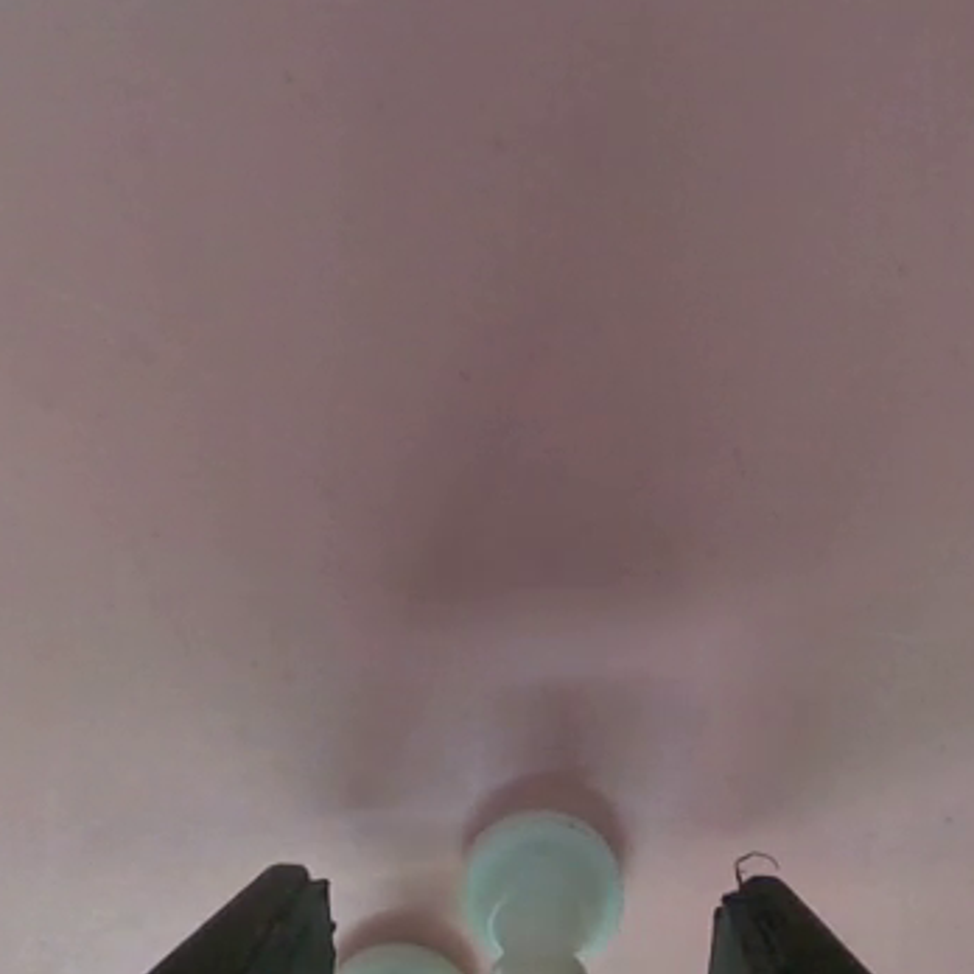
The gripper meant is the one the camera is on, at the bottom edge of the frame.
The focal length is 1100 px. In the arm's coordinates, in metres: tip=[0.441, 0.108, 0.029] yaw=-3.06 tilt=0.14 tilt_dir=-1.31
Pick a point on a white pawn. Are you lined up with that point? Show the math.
White pawn: at (547, 883)
Going straight down, the gripper lands at: (531, 935)
Gap right in the picture ≈ 0.001 m
Gap up in the picture ≈ -0.001 m
Picture right, in the arm's axes = (cos(yaw), sin(yaw)) = (cos(-3.06), sin(-3.06)) = (-0.997, -0.082)
Picture up, in the arm's axes = (-sin(yaw), cos(yaw)) = (0.082, -0.997)
Move = gap right * picture right + gap up * picture up = 0.001 * (-0.997, -0.082) + (-0.001) * (0.082, -0.997) = (-0.001, 0.001) m
Target = tip + move = (0.441, 0.108) + (-0.001, 0.001) = (0.440, 0.109) m
Length of the move = sqrt((-0.001)^2 + 0.001^2) = 0.001 m
Lined up (within 0.02 m)? 0.001 < 0.02, so yes
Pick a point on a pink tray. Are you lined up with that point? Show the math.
Pink tray: at (247, 340)
Going straight down, the gripper lands at: (531, 935)
Gap right in the picture ≈ -0.025 m
Gap up in the picture ≈ 0.049 m
Picture right, in the arm's axes = (cos(yaw), sin(yaw)) = (cos(-3.06), sin(-3.06)) = (-0.997, -0.082)
Picture up, in the arm's axes = (-sin(yaw), cos(yaw)) = (0.082, -0.997)
Move = gap right * picture right + gap up * picture up = -0.025 * (-0.997, -0.082) + 0.049 * (0.082, -0.997) = (0.029, -0.047) m
Target = tip + move = (0.441, 0.108) + (0.029, -0.047) = (0.470, 0.061) m
Length of the move = sqrt(0.029^2 + (-0.047)^2) = 0.055 m
Lined up (within 0.02 m)? 0.055 >= 0.02, so no
